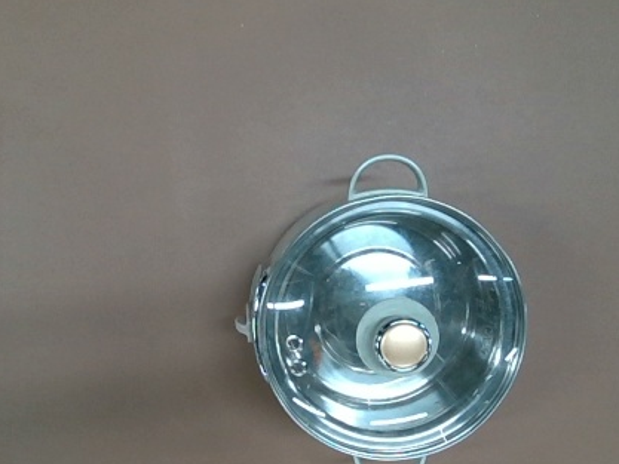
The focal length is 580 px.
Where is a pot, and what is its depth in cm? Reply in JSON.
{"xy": [388, 338], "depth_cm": 46.1}
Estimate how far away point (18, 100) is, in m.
0.602
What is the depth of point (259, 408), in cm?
65.1
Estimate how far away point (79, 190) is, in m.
0.616
